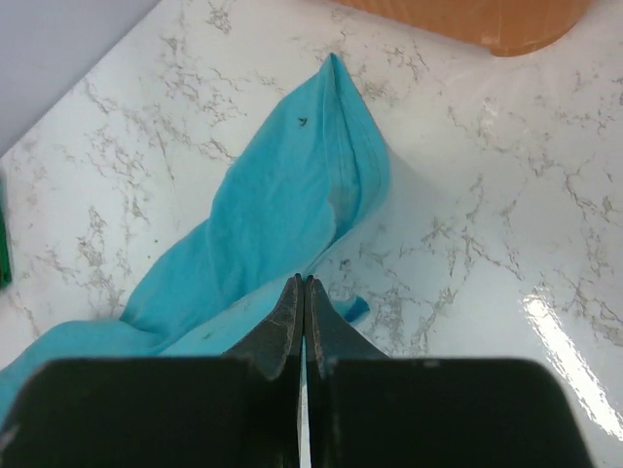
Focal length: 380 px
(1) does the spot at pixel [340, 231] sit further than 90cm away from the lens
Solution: No.
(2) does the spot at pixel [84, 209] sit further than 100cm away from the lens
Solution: No.
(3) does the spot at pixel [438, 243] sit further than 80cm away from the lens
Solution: No.
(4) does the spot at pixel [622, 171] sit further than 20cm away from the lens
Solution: Yes.
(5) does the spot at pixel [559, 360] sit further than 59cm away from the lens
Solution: No.
